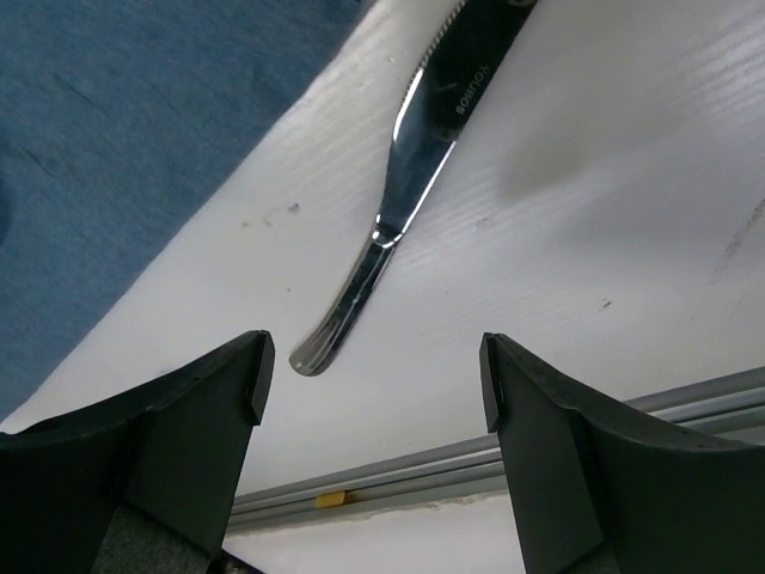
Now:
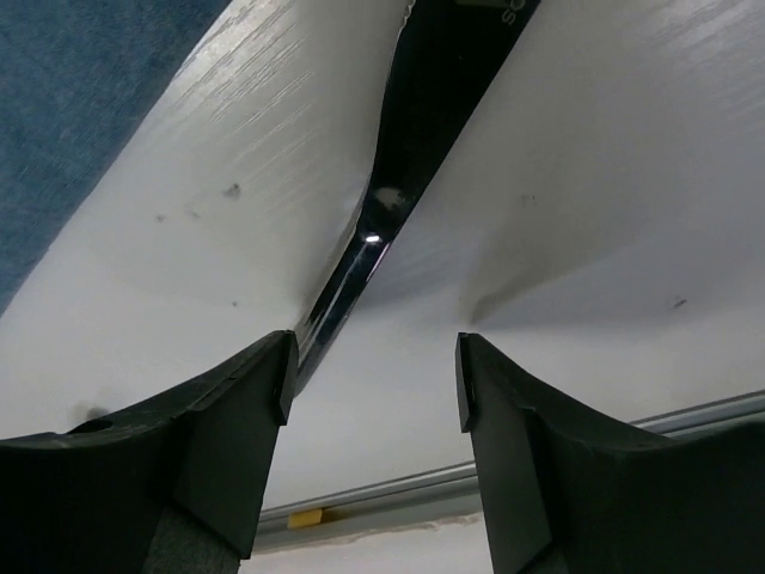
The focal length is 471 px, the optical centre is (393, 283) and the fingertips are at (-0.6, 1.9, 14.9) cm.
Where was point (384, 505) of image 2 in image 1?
[402, 487]
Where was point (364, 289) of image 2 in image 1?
[377, 282]
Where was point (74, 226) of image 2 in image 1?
[186, 230]
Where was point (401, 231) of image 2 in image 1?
[404, 238]
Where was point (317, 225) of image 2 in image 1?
[352, 232]
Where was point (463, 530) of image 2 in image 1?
[462, 509]
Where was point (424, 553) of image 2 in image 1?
[430, 534]
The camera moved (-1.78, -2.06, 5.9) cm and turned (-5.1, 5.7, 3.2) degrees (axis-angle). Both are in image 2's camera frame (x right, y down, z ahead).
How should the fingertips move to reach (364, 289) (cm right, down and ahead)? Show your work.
Match in image 1: (377, 282)
Lens distortion: small
Corrected for the turn = (377, 282) rotated by (5.1, -5.7, -3.2) degrees = (328, 242)
Parallax in y = 242 - 289 = -47 px
Pixels from centre = 242 - 283 = -41 px
Depth = (focal length * move down - pixels from centre * move ahead) / parallax = (471 * (-2.06) - (-41) * 5.9) / (-47) = (-970.26 - (-241.9)) / (-47) = -728.36 / (-47) = 15.5 cm
Right of the camera = (x - centre x) * depth / focal length = (364 - 393) * 15.5 / 471 = -1.0 cm
Down from the camera = (y - centre y) * depth / focal length = (289 - 283) * 15.5 / 471 = 0.2 cm
Offset = (right, down, depth) - fingertips = (-1.0, 0.2, 15.5) - (-0.6, 1.9, 14.9) = (-0.4, -1.7, 0.6) cm
Would closing now pinch that exact spot? no
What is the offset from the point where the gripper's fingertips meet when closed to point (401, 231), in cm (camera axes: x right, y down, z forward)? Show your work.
Match in image 1: (404, 238)
Lens distortion: small
Corrected for the turn = (404, 238) rotated by (5.1, -5.7, -3.2) degrees = (353, 196)
Parallax in x = 353 - 401 = -48 px
Pixels from centre = 353 - 393 = -40 px
Depth = (focal length * move right - pixels from centre * move ahead) / parallax = (471 * (-1.78) - (-40) * 5.9) / (-48) = (-838.38 - (-236)) / (-48) = -602.38 / (-48) = 12.5 cm
Right of the camera = (x - centre x) * depth / focal length = (401 - 393) * 12.5 / 471 = 0.2 cm
Down from the camera = (y - centre y) * depth / focal length = (231 - 283) * 12.5 / 471 = -1.4 cm
Offset = (right, down, depth) - fingertips = (0.2, -1.4, 12.5) - (-0.6, 1.9, 14.9) = (0.8, -3.3, -2.4) cm
Would closing now pinch that exact spot? no
